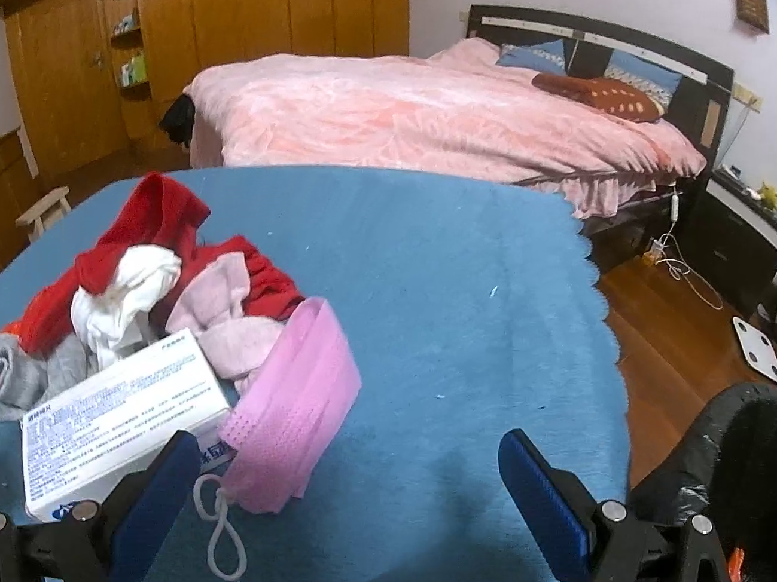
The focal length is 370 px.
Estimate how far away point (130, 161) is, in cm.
224.9
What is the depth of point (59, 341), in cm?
14.1
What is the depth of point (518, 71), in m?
1.363
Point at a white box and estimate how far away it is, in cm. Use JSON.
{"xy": [100, 431], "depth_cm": 11.7}
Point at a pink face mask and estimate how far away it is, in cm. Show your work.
Location: (289, 415)
Edges: (229, 415), (317, 462)
Span in pixels = √((317 - 229)² + (462 - 415)²) = 100 px
Actual span ≈ 3.7 cm
Depth = focal length × actual span / span in pixels = 370 × 3.7 / 100 = 13.7 cm
